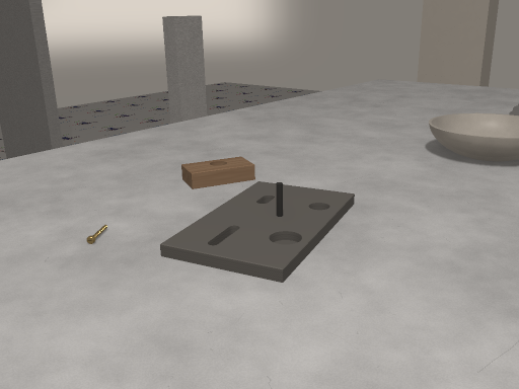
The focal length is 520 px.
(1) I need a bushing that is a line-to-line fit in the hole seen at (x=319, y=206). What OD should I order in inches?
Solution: 0.6
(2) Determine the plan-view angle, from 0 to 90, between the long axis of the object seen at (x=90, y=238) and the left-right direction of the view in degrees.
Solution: 81
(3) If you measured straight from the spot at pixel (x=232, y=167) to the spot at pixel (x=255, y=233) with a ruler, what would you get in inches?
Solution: 5.7
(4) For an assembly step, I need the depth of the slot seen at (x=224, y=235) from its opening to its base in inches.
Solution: 0.3
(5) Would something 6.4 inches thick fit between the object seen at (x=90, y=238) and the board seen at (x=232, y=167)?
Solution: no
